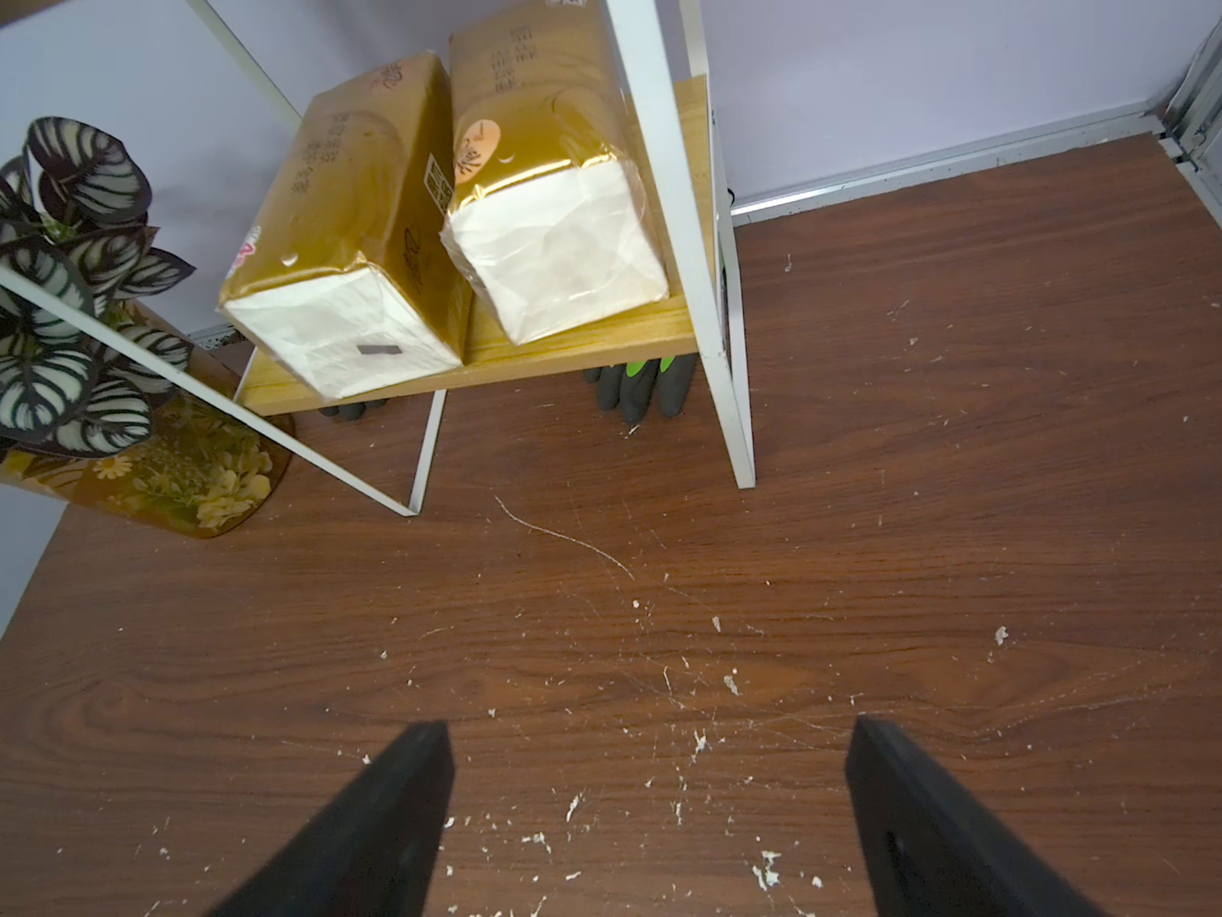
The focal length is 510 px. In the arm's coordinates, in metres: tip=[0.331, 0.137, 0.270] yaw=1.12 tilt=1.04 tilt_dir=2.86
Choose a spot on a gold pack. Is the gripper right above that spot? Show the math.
Gold pack: pixel (545, 143)
Going straight down, the gripper lands at: (751, 784)
Error right in the image ≈ -0.034 m
Error up in the image ≈ 0.196 m
Image right, in the arm's axes = (cos(yaw), sin(yaw)) = (cos(1.12), sin(1.12)) = (0.436, 0.900)
Image up, in the arm's axes = (-sin(yaw), cos(yaw)) = (-0.900, 0.436)
Move = error right · image right + error up · image up = -0.034 · (0.436, 0.900) + 0.196 · (-0.900, 0.436) = (-0.191, 0.055) m
Target = tip + move = (0.331, 0.137) + (-0.191, 0.055) = (0.140, 0.192) m
Distance to move = √((-0.191)² + 0.055²) = 0.199 m
Lined up (within 0.02 m)? 0.199 ≥ 0.02, so no
